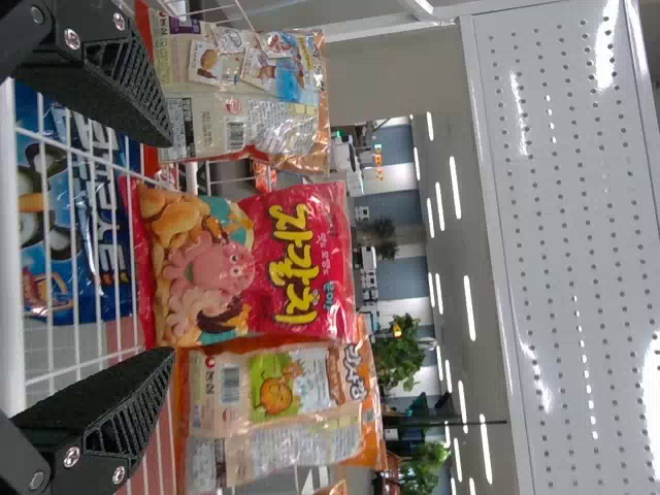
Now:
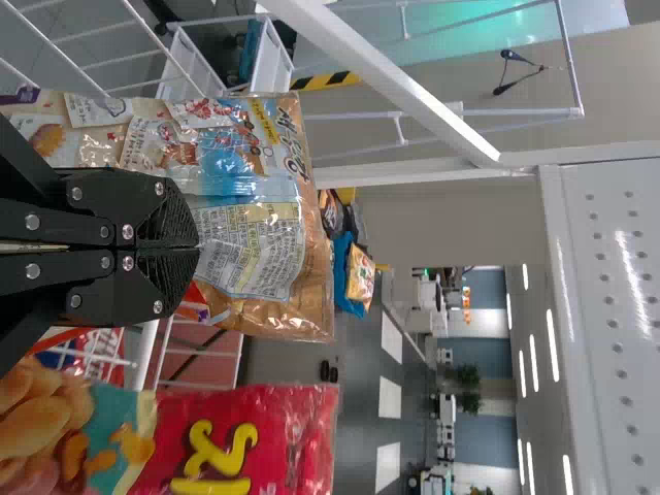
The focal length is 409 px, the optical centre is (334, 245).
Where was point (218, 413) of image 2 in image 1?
[281, 201]
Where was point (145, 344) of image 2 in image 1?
[192, 181]
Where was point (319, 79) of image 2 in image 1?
out of view
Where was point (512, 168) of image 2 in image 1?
[441, 20]
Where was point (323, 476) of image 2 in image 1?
[345, 232]
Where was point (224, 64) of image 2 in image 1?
out of view
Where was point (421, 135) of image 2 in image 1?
out of view
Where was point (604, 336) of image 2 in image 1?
[498, 125]
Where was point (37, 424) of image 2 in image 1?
[183, 215]
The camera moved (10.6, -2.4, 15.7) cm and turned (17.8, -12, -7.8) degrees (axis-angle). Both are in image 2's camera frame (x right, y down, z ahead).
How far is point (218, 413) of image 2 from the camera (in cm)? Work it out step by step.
Match in image 1: (281, 201)
Lens distortion: small
Without the rotation = (281, 201) rotated by (-17.8, 12, 7.8) degrees = (365, 328)
Disparity in x = 365 - 218 = 147 px
Pixels from centre = 365 - 334 = 31 px
Depth = (focal length × move right - pixels from centre × move ahead) / disparity = (409 × 10.6 - 31 × 15.7) / 147 = (4335.4 - 486.7) / 147 = 3848.7 / 147 = 26.2 cm
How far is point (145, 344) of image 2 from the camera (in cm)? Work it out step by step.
Match in image 1: (192, 181)
Lens distortion: small
Without the rotation = (192, 181) rotated by (-17.8, 12, 7.8) degrees = (284, 297)
Disparity in x = 284 - 145 = 139 px
Pixels from centre = 284 - 334 = -50 px
Depth = (focal length × move right - pixels from centre × move ahead) / disparity = (409 × 10.6 - (-50) × 15.7) / 139 = (4335.4 - (-785)) / 139 = 5120.4 / 139 = 36.8 cm
